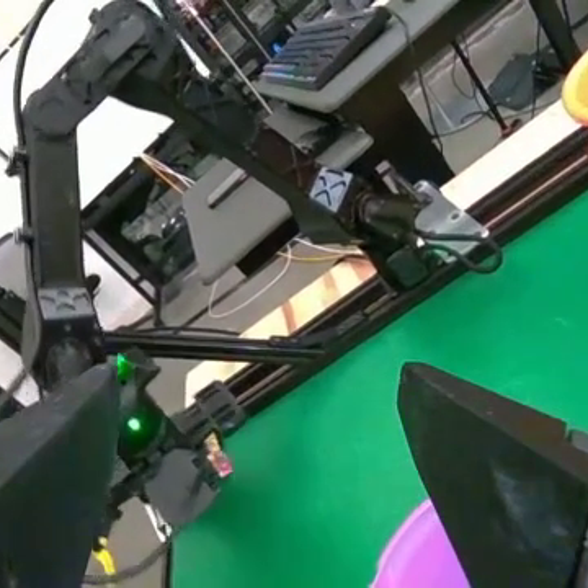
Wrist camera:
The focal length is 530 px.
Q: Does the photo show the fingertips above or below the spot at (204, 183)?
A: below
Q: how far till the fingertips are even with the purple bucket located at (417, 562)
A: 9.1 cm
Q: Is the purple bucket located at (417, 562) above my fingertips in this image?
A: no
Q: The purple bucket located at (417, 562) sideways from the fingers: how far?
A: right 8.2 cm
